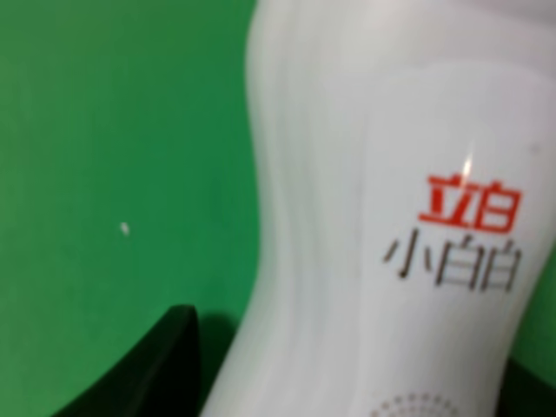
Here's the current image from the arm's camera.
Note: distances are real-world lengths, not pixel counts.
**Question:** Based on this photo, what's the distance between point column 29, row 57 and point column 139, row 155?
**Answer:** Approx. 52 millimetres

**Question:** Tell me the distance from the camera to point column 103, row 138.
**Answer:** Approx. 160 millimetres

**Question:** Could you work out the distance between point column 103, row 138 and point column 542, row 340?
**Answer:** Approx. 134 millimetres

**Question:** Is point column 67, row 324 out past 200 millimetres from the camera?
**Answer:** No

**Question:** Along the viewing direction, how far away is point column 542, row 340?
**Answer:** Approx. 137 millimetres

**Question:** Work out how far point column 250, row 300 is from the camera's viewpoint.
**Answer:** Approx. 140 millimetres

**Question:** Estimate the true distance between point column 68, row 56 and point column 67, row 324.
**Answer:** Approx. 84 millimetres

